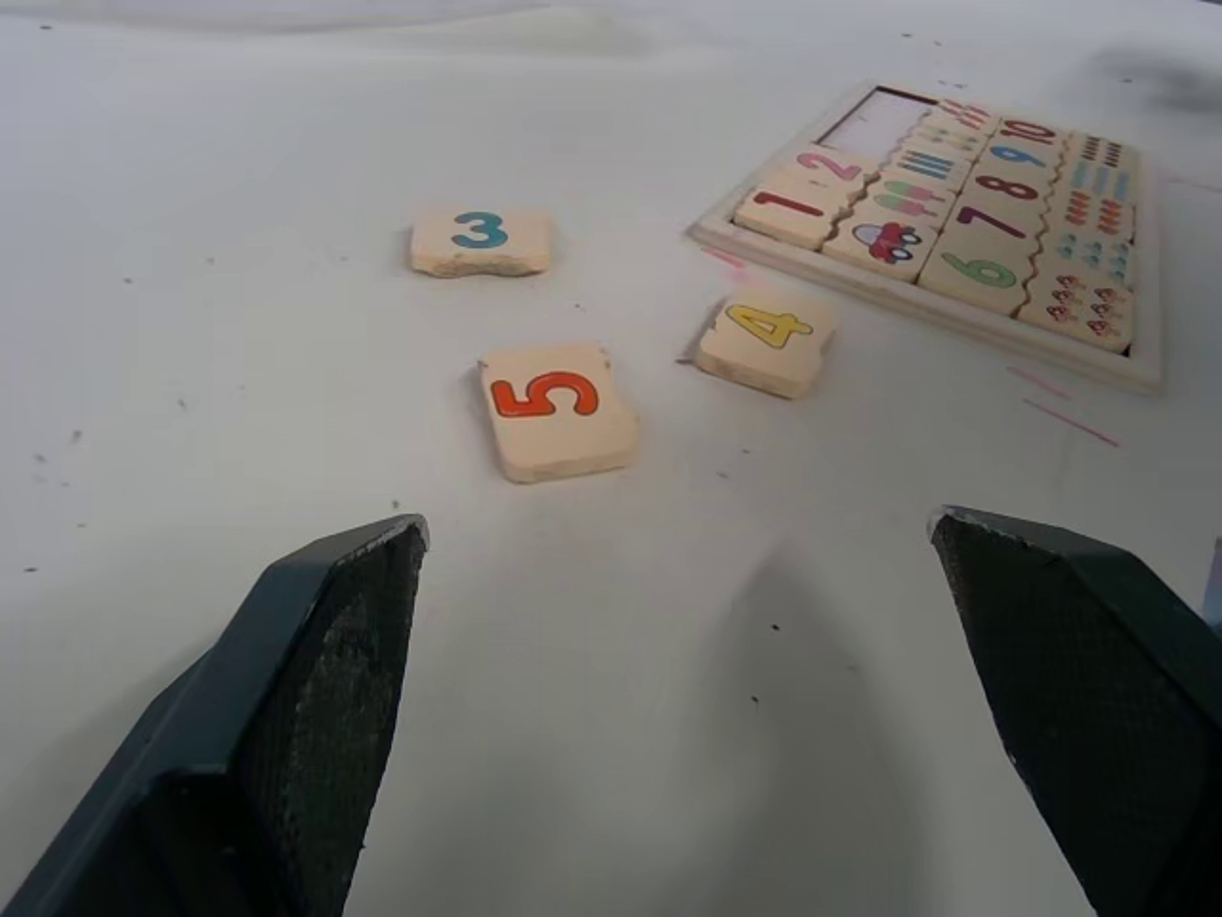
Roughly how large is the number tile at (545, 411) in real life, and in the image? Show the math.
True size ≈ 2.8 cm
Opposite edges: (493, 420), (621, 399)
Size in pixels = √((621 − 493)² + (420 − 399)²) = 130 px
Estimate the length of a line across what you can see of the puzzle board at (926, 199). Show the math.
True size ≈ 12.9 cm
Opposite edges: (780, 151), (1157, 276)
Size in pixels = √((1157 − 780)² + (276 − 151)²) = 397 px
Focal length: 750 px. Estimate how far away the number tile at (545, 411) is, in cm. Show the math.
Depth = focal length × true size / size in pixels = 750 × 2.8 / 130 = 16.2 cm
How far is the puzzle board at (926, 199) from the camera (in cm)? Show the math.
Depth = focal length × true size / size in pixels = 750 × 12.9 / 397 = 24.4 cm
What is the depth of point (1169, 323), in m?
0.215
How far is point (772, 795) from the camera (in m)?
0.104
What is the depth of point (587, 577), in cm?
12.7
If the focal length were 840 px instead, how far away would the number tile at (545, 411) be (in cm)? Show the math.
Depth = focal length × true size / size in pixels = 840 × 2.8 / 130 = 18.1 cm
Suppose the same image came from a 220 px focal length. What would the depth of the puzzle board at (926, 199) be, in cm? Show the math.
Depth = focal length × true size / size in pixels = 220 × 12.9 / 397 = 7.1 cm
